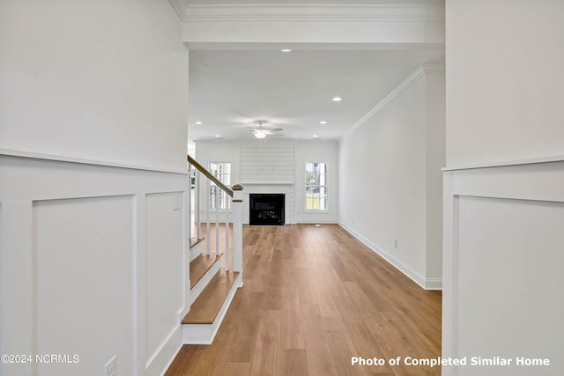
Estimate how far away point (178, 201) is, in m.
1.888
